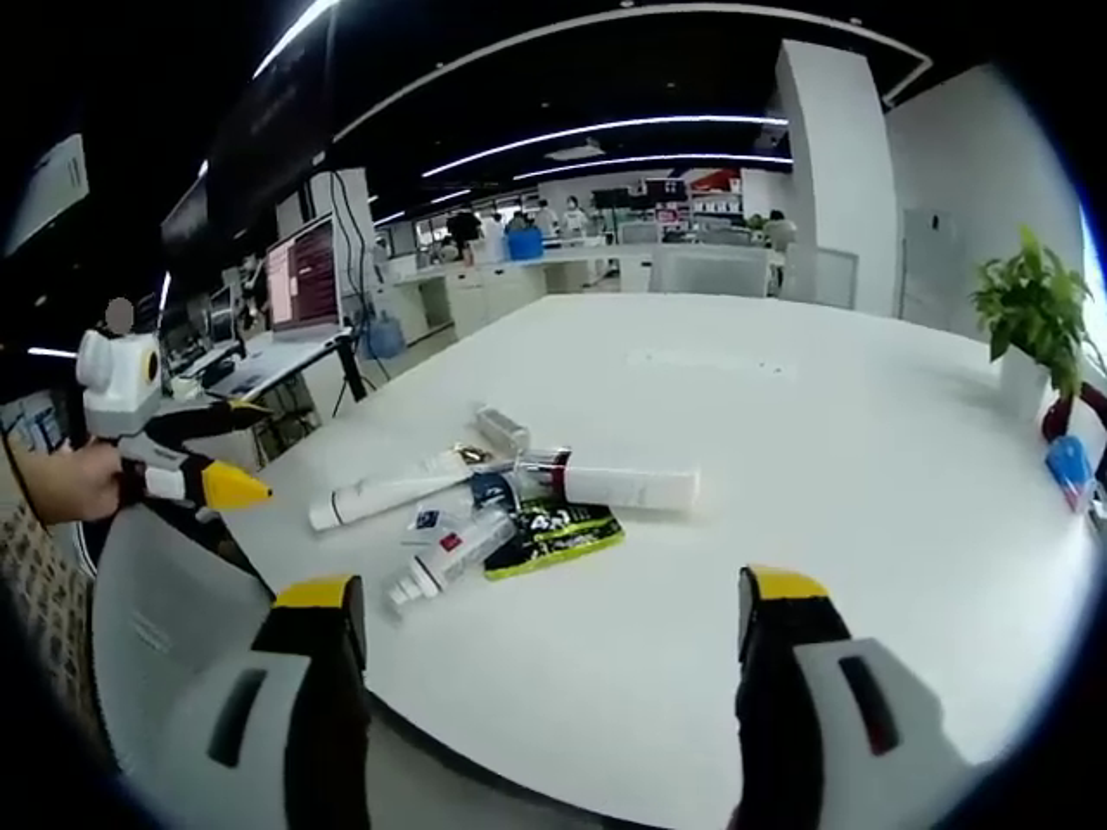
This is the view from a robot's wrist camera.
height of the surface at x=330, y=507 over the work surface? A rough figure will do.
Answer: 3 centimeters
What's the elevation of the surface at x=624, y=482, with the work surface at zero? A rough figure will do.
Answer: 3 centimeters
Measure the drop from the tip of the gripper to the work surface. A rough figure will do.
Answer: 12 centimeters
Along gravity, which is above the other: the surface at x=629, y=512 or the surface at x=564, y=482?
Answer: The surface at x=564, y=482
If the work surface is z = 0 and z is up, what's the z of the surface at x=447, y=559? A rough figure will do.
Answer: 3 centimeters
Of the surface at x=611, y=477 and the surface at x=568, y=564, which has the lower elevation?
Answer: The surface at x=568, y=564
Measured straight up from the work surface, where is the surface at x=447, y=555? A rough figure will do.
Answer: 3 centimeters
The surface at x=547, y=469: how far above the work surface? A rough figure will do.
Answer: 3 centimeters
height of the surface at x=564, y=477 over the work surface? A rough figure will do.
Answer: 3 centimeters
